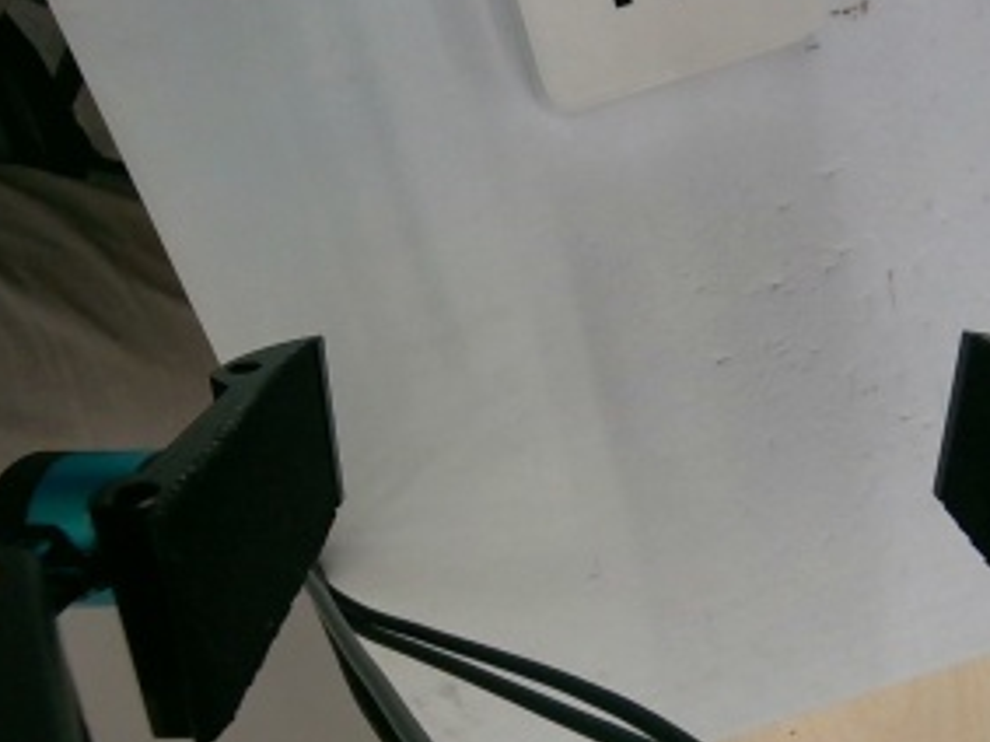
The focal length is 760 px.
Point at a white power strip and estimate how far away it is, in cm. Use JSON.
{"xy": [638, 22], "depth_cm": 21.7}
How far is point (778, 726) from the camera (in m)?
0.358
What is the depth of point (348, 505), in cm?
28.5
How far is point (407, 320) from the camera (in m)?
0.266
